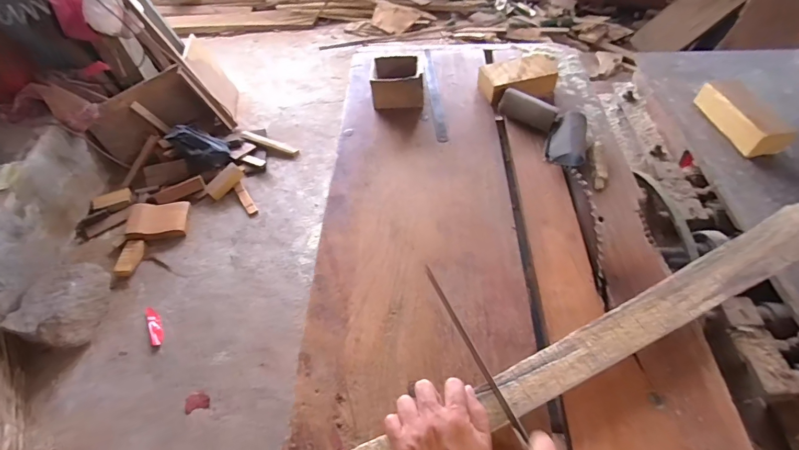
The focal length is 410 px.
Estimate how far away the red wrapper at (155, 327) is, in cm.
144.5
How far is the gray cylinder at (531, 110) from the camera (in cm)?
70.0
